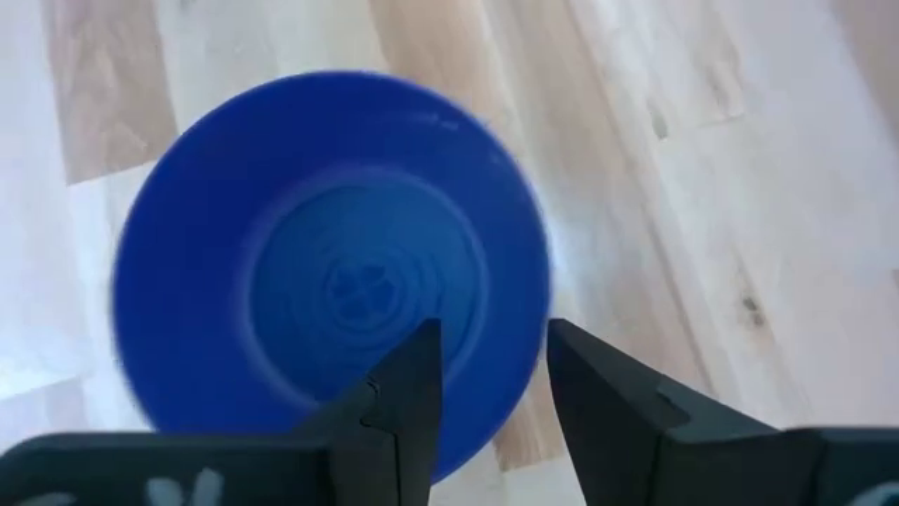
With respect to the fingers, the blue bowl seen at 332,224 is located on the left.
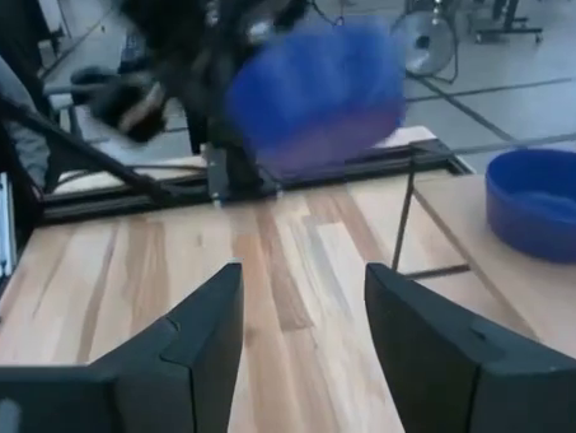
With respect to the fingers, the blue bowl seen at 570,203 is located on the right.
